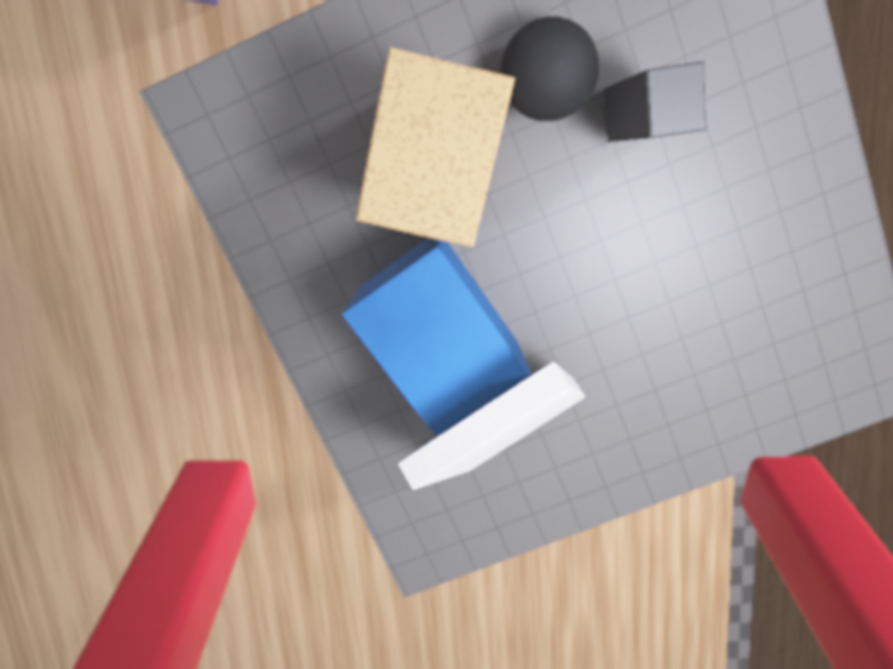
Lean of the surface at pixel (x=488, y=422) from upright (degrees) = 63
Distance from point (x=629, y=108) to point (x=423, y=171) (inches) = 4
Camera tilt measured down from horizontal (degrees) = 75
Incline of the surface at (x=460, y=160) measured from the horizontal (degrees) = 0
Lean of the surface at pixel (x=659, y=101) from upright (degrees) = 88
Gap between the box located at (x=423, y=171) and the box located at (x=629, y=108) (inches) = 2
